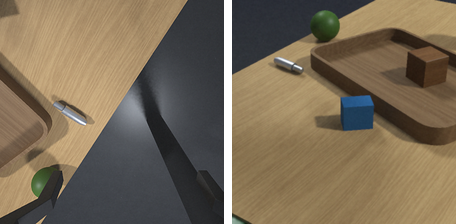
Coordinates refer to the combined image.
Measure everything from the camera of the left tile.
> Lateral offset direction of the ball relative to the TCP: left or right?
Should be left.
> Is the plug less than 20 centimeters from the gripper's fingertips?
Yes
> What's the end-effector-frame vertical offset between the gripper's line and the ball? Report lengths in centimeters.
Estimate: 7.4 centimeters down.
